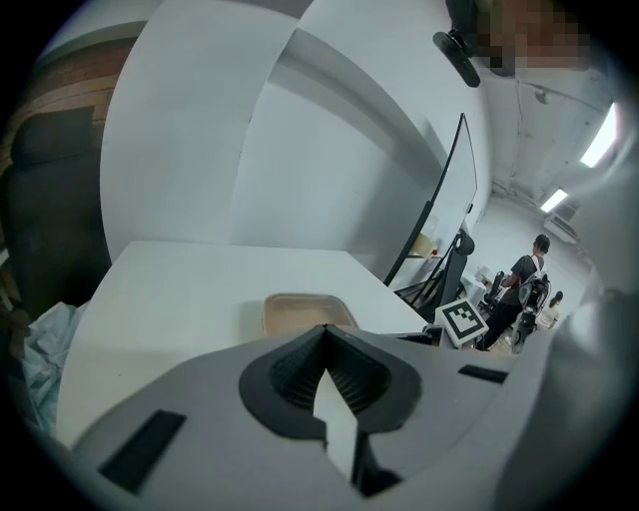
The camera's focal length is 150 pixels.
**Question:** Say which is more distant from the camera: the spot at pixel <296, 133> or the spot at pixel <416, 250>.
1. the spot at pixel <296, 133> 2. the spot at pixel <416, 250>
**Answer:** 2

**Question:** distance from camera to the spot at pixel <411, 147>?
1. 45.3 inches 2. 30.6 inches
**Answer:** 2

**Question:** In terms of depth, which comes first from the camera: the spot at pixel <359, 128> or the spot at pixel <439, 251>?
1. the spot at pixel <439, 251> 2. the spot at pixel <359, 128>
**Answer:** 2

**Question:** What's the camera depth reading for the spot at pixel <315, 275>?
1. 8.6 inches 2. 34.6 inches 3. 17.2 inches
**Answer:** 3

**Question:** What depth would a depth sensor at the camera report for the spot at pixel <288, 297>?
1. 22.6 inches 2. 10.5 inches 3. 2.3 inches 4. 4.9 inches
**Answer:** 2

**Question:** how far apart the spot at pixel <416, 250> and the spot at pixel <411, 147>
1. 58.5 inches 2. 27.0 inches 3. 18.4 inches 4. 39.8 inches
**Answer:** 2

